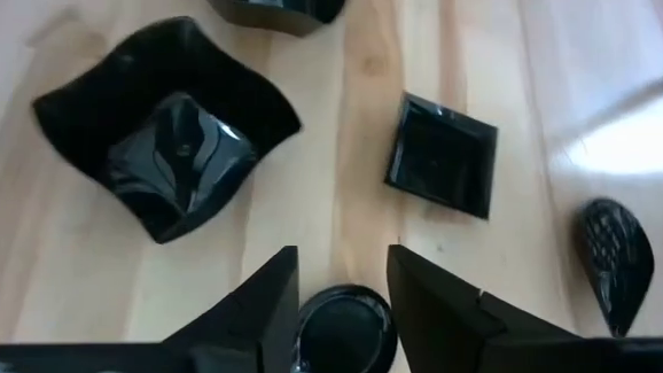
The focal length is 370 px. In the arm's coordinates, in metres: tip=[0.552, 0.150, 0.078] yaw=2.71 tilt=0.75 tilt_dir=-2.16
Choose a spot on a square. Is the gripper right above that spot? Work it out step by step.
Square: pixel (444, 153)
Going straight down, the gripper lands at: (315, 300)
Gap right in the picture ≈ 0.074 m
Gap up in the picture ≈ 0.084 m
Picture right, in the arm's axes = (cos(yaw), sin(yaw)) = (cos(2.71), sin(2.71)) = (-0.908, 0.418)
Picture up, in the arm's axes = (-sin(yaw), cos(yaw)) = (-0.418, -0.908)
Move = gap right × picture right + gap up × picture up = 0.074 × (-0.908, 0.418) + 0.084 × (-0.418, -0.908) = (-0.102, -0.045) m
Goal = tip + move = (0.552, 0.150) + (-0.102, -0.045) = (0.450, 0.105) m
Distance to move = √((-0.102)² + (-0.045)²) = 0.111 m
Lined up (within 0.02 m)? 0.111 ≥ 0.02, so no
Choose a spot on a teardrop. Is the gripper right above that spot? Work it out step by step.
Teardrop: pixel (616, 262)
Going straight down, the gripper lands at: (315, 300)
Gap right in the picture ≈ 0.175 m
Gap up in the picture ≈ 0.026 m
Picture right, in the arm's axes = (cos(yaw), sin(yaw)) = (cos(2.71), sin(2.71)) = (-0.908, 0.418)
Picture up, in the arm's axes = (-sin(yaw), cos(yaw)) = (-0.418, -0.908)
Move = gap right × picture right + gap up × picture up = 0.175 × (-0.908, 0.418) + 0.026 × (-0.418, -0.908) = (-0.170, 0.050) m
Goal = tip + move = (0.552, 0.150) + (-0.170, 0.050) = (0.382, 0.200) m
Distance to move = √((-0.170)² + 0.050²) = 0.177 m
Lined up (within 0.02 m)? 0.177 ≥ 0.02, so no
